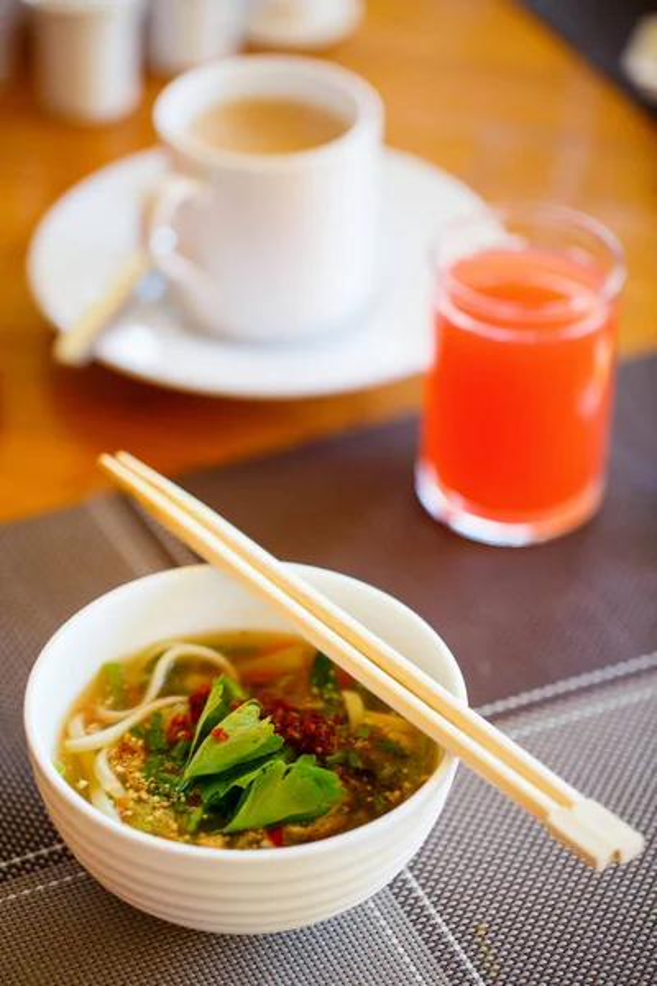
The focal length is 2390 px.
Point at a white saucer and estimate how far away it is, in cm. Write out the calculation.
Location: (248, 367)
Endpoints: (28, 278), (429, 301)
Apparent size = sqrt((429 - 28)^2 + (301 - 278)^2) = 402 px
Real size: about 14.2 cm
Distance = focal length * real size / apparent size = 2390 * 14.2 / 402 = 84.4 cm
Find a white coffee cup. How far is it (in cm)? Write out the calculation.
Location: (270, 206)
Endpoints: (270, 58), (270, 337)
Apparent size = 337 - 58 = 279 px
Real size: about 9.6 cm
Distance = focal length * real size / apparent size = 2390 * 9.6 / 279 = 82.2 cm
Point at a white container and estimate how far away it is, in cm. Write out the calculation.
Location: (202, 868)
Endpoints: (64, 625), (373, 891)
Apparent size = sqrt((373 - 64)^2 + (891 - 625)^2) = 408 px
Real size: about 10.0 cm
Distance = focal length * real size / apparent size = 2390 * 10.0 / 408 = 58.6 cm
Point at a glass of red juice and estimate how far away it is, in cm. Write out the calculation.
Location: (521, 375)
Endpoints: (501, 543), (537, 204)
Apparent size = sqrt((537 - 501)^2 + (543 - 204)^2) = 341 px
Real size: about 11.1 cm
Distance = focal length * real size / apparent size = 2390 * 11.1 / 341 = 77.8 cm
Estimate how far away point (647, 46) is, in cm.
104.5
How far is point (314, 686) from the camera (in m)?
0.654
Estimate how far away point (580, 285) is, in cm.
77.8
